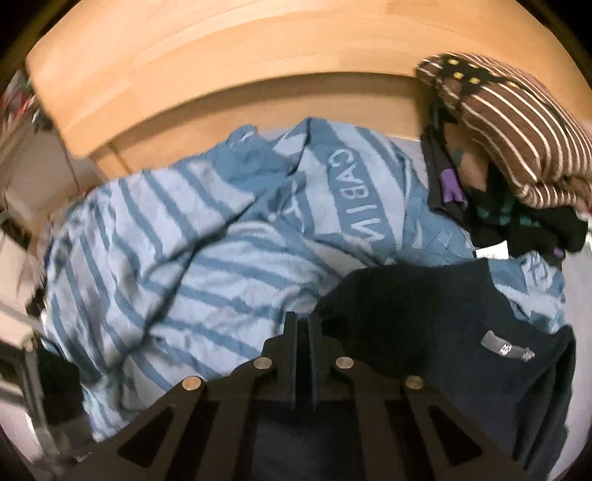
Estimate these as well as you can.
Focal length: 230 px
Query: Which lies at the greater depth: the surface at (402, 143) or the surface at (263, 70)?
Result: The surface at (402, 143).
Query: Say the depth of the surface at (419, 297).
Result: 6.0 inches.
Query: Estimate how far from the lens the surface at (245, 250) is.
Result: 8.5 inches.
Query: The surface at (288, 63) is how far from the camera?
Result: 8.0 inches.
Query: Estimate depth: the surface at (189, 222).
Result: 8.3 inches.
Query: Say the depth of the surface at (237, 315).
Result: 7.6 inches.
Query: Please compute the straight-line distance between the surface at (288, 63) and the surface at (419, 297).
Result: 11.4 inches.
